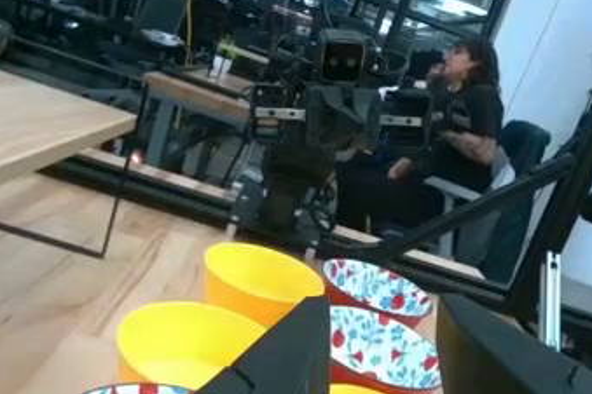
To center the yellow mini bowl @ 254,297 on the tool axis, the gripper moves 3.3 inches left and 6.7 inches down.
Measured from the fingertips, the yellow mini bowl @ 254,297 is 15.4 inches away.
